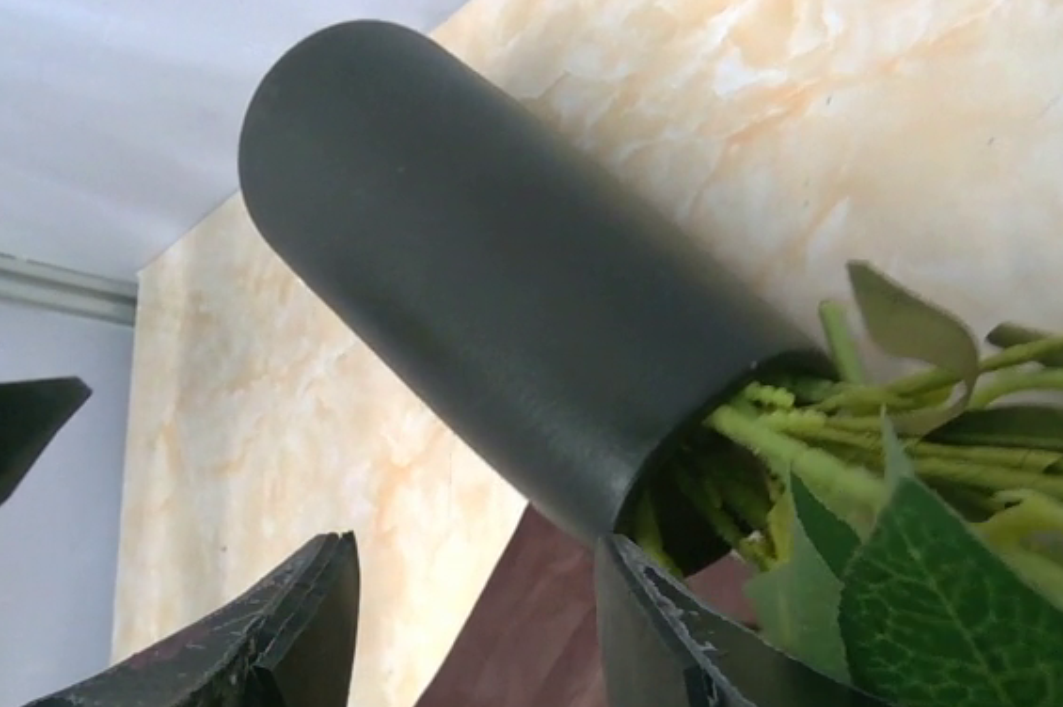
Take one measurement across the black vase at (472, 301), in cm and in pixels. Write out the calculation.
Real size ≈ 8.0 cm
Edge pixels: (404, 380), (593, 163)
Apparent size = √((593 - 404)² + (380 - 163)²) = 288 px
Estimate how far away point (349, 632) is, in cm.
13.6
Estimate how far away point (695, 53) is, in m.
0.263
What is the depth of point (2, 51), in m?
0.401
